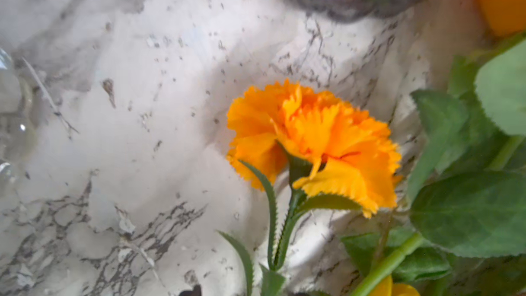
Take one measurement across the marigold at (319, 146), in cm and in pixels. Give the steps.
Actual size: about 6.8 cm
Endpoints: (227, 124), (398, 166)
Size in pixels = sqrt((398 - 227)^2 + (166 - 124)^2) = 176 px
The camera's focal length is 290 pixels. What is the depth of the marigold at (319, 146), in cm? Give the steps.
Depth = focal length * actual size / size in pixels = 290 * 6.8 / 176 = 11.2 cm
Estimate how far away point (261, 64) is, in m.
0.150
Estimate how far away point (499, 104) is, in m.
0.101
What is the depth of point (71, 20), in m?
0.151
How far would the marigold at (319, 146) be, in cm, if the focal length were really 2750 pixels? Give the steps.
Depth = focal length * actual size / size in pixels = 2750 * 6.8 / 176 = 106.2 cm
